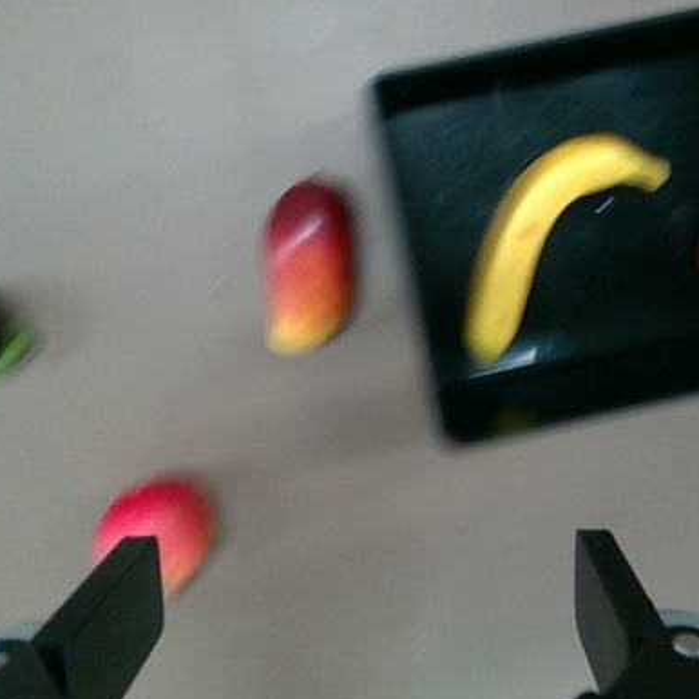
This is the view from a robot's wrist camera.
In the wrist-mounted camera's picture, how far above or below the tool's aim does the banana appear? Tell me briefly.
115 mm up.
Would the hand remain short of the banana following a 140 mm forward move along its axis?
Yes
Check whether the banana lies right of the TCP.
Yes
